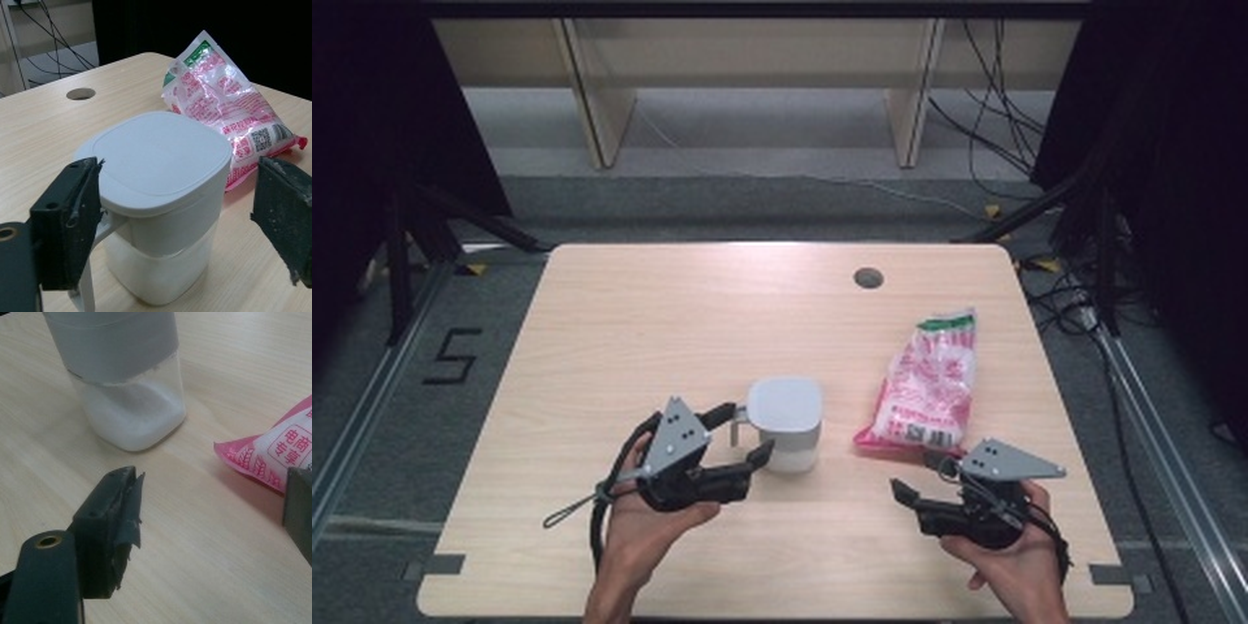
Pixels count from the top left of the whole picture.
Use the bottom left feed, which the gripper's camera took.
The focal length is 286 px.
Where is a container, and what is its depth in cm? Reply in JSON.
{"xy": [123, 388], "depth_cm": 19.0}
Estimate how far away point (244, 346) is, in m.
0.333
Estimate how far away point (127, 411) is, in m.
0.208
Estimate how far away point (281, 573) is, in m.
0.158
